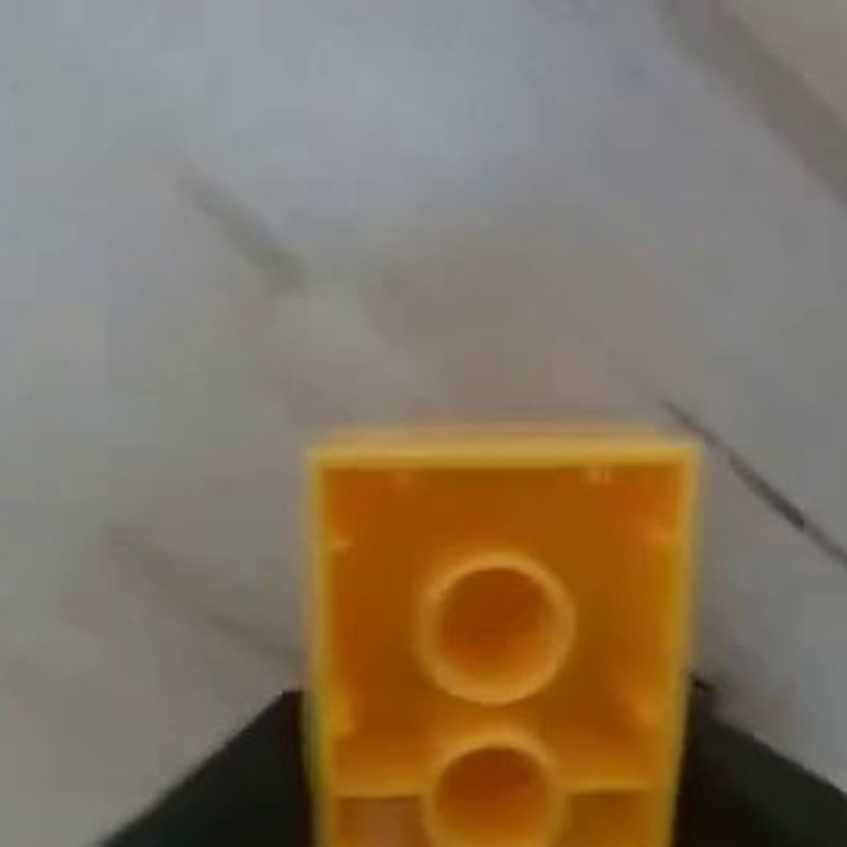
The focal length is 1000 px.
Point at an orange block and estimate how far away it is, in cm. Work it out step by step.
Position in the image: (497, 715)
Endpoints: (311, 772), (677, 772)
Size in pixels = 677 − 311 = 366 px
Real size ≈ 3.1 cm
Depth = focal length × real size ÷ size in pixels = 1000 × 3.1 ÷ 366 = 8.5 cm
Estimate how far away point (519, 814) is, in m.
0.086
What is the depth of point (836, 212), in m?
0.091
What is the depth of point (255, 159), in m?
0.092
